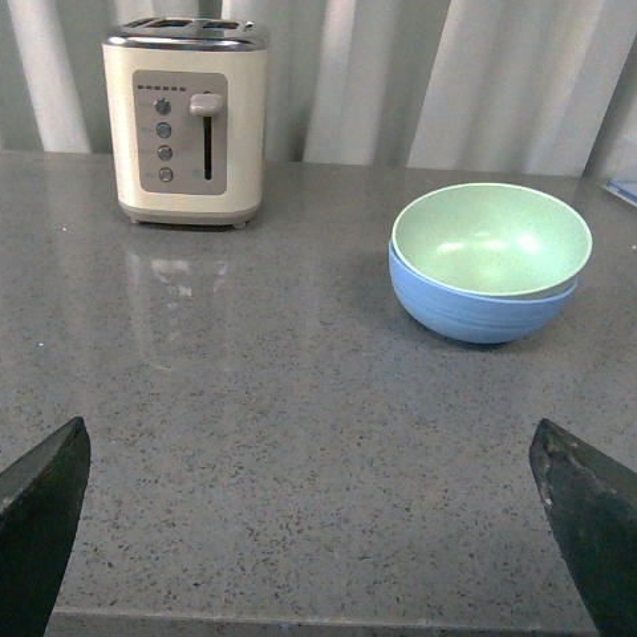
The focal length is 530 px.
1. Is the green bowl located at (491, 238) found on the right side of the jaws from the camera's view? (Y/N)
Y
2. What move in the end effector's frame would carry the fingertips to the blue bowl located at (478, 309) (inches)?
right 5.4 inches, down 3.7 inches, forward 9.0 inches
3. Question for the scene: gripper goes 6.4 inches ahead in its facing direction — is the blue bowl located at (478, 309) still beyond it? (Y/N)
Y
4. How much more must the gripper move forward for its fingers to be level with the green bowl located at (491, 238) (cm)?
approximately 33.5 centimetres
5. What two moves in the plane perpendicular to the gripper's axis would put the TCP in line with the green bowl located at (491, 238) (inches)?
right 7.3 inches, down 3.3 inches
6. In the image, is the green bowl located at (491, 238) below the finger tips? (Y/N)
N
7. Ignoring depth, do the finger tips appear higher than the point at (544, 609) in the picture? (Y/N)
Y
